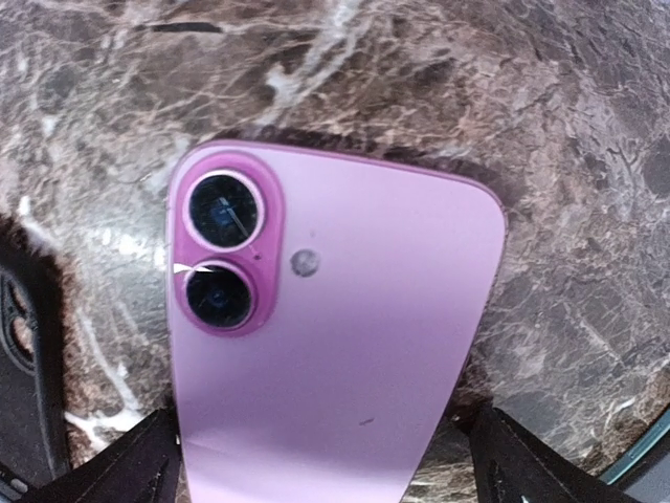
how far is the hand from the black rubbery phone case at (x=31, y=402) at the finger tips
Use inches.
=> about 4.3 inches
